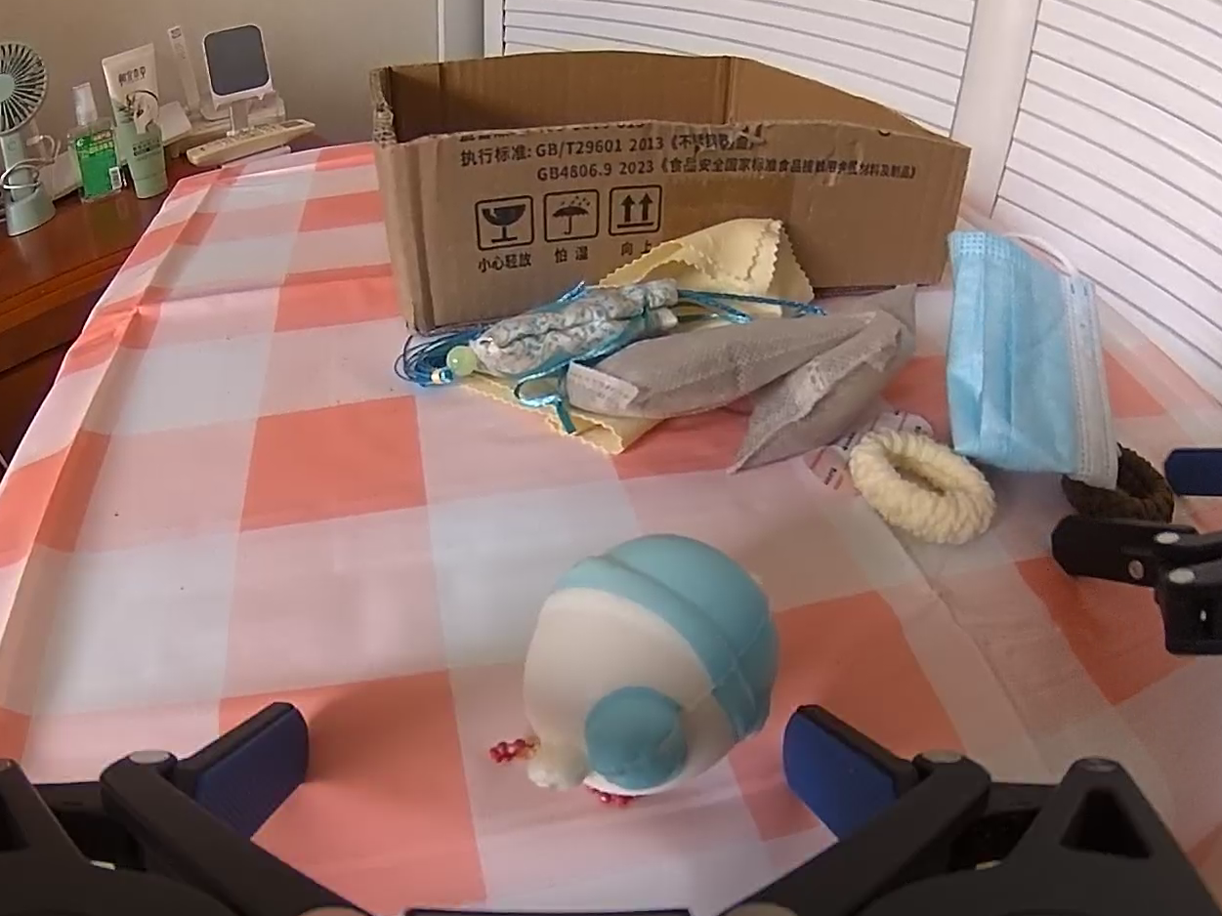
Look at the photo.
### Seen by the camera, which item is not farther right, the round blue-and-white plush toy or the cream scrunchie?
The round blue-and-white plush toy

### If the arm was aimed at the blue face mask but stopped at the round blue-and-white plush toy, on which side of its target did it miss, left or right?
Left

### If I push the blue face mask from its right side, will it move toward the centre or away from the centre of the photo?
Toward the centre

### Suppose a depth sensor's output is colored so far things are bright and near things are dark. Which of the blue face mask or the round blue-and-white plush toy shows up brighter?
The blue face mask

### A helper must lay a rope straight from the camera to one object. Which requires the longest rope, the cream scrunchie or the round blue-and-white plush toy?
The cream scrunchie

